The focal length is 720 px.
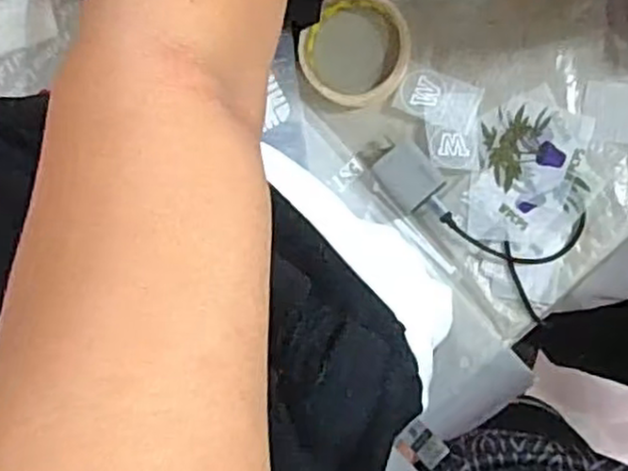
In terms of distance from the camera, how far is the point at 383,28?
0.610 meters

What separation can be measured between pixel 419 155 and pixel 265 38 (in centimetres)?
29.0

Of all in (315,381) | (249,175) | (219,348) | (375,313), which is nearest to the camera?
(219,348)

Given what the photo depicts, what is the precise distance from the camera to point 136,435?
0.599 feet

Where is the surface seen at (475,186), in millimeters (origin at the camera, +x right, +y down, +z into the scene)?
(133, -41, 585)

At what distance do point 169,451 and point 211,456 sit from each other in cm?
1.3

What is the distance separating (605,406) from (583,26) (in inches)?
36.22

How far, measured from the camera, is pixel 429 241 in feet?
1.955

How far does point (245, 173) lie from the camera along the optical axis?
0.264 meters

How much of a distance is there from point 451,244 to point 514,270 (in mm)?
55

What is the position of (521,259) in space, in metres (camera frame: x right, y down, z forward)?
(0.170, 0.020, 0.579)

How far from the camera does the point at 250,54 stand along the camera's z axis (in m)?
0.300

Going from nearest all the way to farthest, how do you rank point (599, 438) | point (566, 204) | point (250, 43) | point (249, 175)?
point (249, 175)
point (250, 43)
point (566, 204)
point (599, 438)

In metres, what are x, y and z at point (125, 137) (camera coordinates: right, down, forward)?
(-0.062, -0.032, 0.239)

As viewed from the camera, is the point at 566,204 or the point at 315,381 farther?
the point at 566,204

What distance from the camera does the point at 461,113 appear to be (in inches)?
23.42

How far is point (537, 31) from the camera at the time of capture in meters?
0.586

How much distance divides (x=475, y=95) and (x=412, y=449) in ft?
0.954

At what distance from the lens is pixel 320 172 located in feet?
2.057

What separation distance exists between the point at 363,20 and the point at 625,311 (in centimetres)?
45.2

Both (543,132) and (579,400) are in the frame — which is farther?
(579,400)

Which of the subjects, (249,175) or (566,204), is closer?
(249,175)

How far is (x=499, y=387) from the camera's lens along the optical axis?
0.595m
